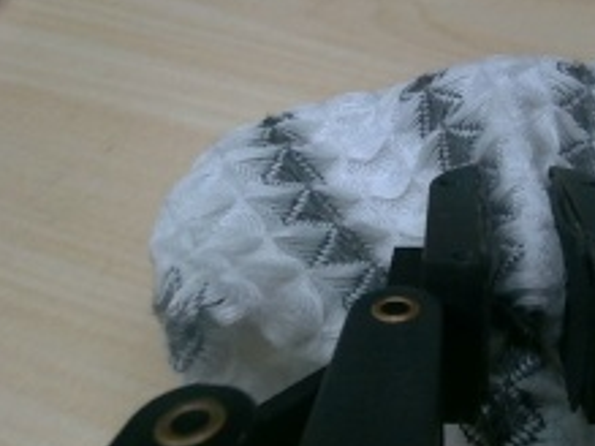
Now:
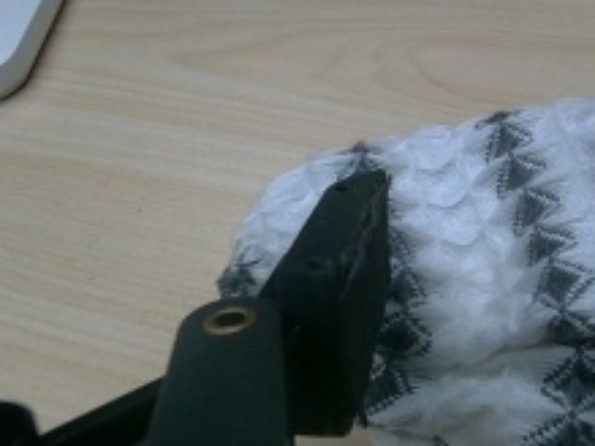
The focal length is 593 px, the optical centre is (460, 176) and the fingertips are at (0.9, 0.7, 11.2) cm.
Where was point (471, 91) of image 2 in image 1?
[477, 39]
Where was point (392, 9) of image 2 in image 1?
out of view
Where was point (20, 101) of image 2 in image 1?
out of view
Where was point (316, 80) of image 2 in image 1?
[309, 17]
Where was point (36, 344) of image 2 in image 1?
out of view
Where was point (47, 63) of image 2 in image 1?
out of view
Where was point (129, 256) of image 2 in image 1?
[94, 199]
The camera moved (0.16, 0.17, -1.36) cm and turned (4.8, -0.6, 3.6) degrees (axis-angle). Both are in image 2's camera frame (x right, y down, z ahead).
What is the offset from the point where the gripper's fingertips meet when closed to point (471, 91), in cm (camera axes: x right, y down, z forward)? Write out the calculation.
Match in image 1: (477, 39)
Lens distortion: small
Without the rotation = (477, 39) rotated by (-4.8, 0.6, -3.6) degrees = (476, 89)
Parallax in x = 476 - 471 = 5 px, too small to triangulate
Depth ≈ 19.2 cm
Right of the camera = (x - centre x) × depth / focal length = (471 - 460) × 19.2 / 593 = 0.4 cm
Down from the camera = (y - centre y) × depth / focal length = (91 - 176) × 19.2 / 593 = -2.8 cm
From the fingertips = (right, down, depth) - fingertips = (0.4, -2.8, 19.2) - (0.9, 0.7, 11.2) = (-0.5, -3.5, 8.0) cm
If I closed now, would that point be between the fingertips? no
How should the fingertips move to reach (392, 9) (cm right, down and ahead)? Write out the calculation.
Match in image 1: out of view, so can't triangulate
Depth ≈ 22.7 cm
Right of the camera = (x - centre x) × depth / focal length = (392 - 460) × 22.7 / 593 = -2.6 cm
Down from the camera = (y - centre y) × depth / focal length = (9 - 176) × 22.7 / 593 = -6.4 cm
From the fingertips = (right, down, depth) - fingertips = (-2.6, -6.4, 22.7) - (0.9, 0.7, 11.2) = (-3.5, -7.1, 11.5) cm
If I closed now, would that point be between the fingertips? no
